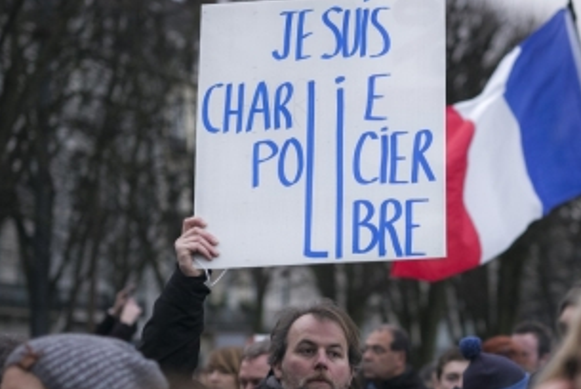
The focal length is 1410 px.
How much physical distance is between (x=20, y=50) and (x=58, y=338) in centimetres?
1471

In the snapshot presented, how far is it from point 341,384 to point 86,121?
16712 mm

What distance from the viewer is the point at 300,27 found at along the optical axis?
18.2 feet

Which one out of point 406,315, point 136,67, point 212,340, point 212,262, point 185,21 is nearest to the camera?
point 212,262

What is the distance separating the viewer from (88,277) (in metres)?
24.1

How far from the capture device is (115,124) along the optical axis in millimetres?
21833

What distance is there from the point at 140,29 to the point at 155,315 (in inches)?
662

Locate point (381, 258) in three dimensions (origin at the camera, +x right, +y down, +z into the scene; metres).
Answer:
(0.34, 0.24, 5.20)

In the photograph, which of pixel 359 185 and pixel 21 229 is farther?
pixel 21 229

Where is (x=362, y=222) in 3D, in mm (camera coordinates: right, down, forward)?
(275, 105, 5348)

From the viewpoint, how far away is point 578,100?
898 cm

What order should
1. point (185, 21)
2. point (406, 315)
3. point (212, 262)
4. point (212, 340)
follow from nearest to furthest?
point (212, 262), point (185, 21), point (406, 315), point (212, 340)

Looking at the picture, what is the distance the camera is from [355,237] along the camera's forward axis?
5324 mm

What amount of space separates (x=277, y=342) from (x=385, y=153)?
2.74ft

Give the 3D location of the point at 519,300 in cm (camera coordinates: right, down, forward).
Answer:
(611, 282, 3742)

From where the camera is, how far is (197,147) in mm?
5522

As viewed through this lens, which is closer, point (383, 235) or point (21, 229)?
point (383, 235)

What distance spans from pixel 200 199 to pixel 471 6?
3024cm

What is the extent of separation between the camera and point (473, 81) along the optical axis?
3319 cm

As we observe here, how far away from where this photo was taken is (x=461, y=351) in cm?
728

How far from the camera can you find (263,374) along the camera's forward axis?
6.80 meters

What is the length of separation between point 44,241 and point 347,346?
1314 centimetres
